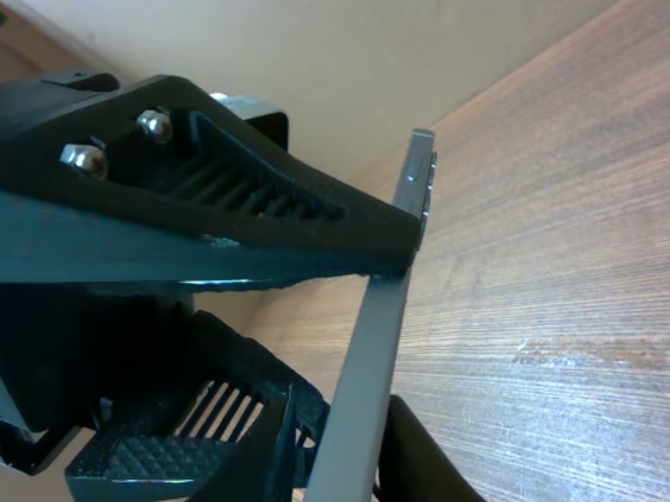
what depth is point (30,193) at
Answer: Approximately 6.9 centimetres.
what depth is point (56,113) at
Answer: Approximately 8.5 centimetres.
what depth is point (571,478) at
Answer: Approximately 21.9 centimetres.
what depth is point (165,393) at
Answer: Approximately 13.3 centimetres.
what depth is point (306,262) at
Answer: Approximately 8.0 centimetres.
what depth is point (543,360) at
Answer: Approximately 27.3 centimetres.
